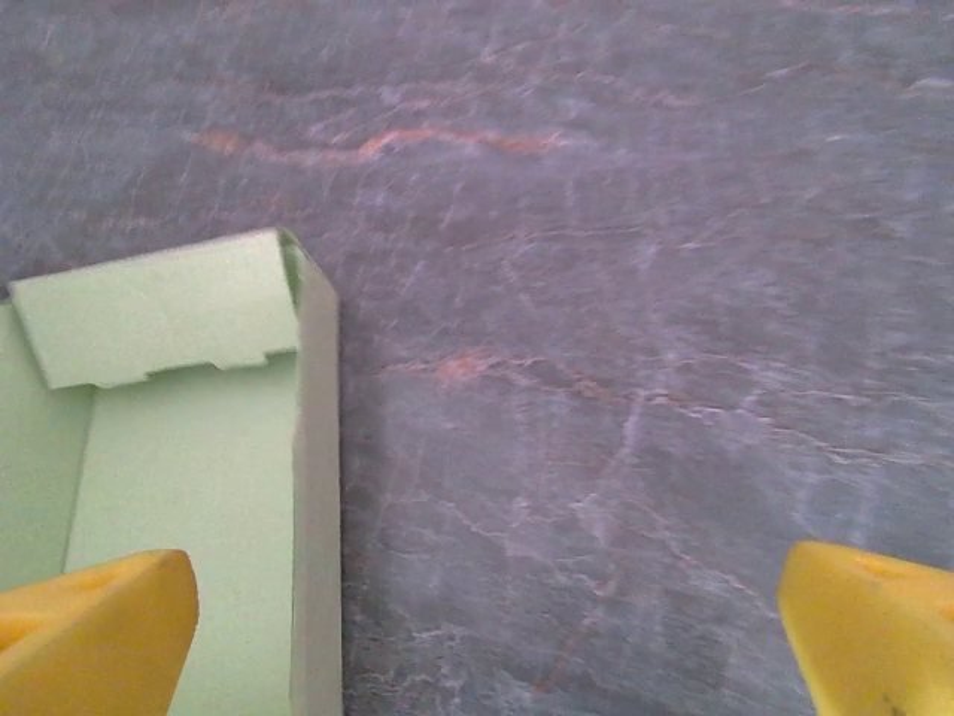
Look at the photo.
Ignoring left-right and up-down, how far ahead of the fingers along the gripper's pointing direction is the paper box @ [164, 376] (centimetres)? Approximately 12.6 centimetres
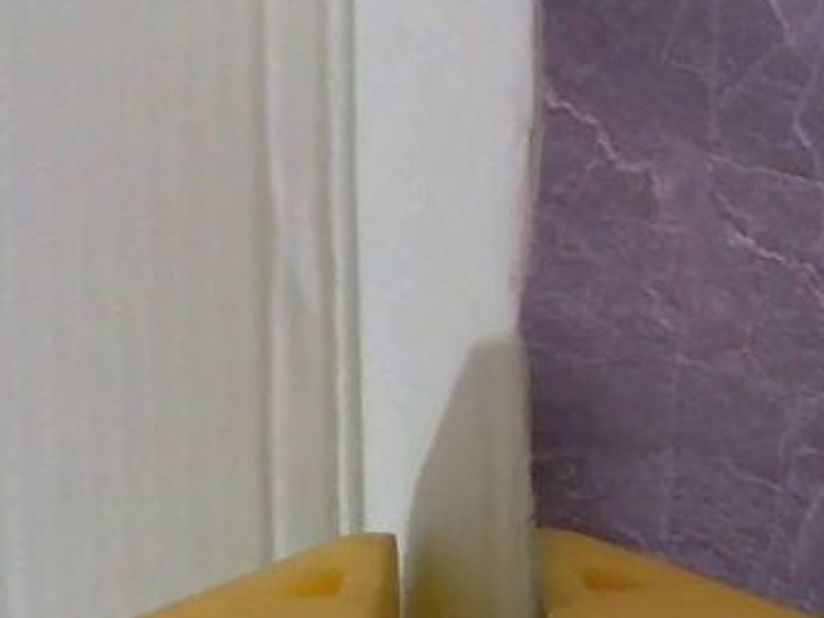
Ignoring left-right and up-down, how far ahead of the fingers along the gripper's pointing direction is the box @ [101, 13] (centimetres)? Approximately 3.4 centimetres
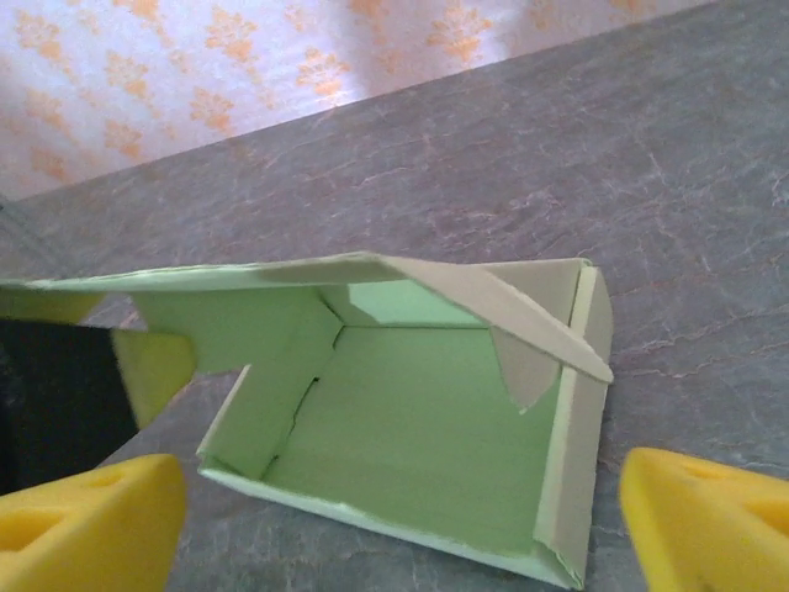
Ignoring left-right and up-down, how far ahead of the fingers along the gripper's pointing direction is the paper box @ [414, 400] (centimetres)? Approximately 11.5 centimetres
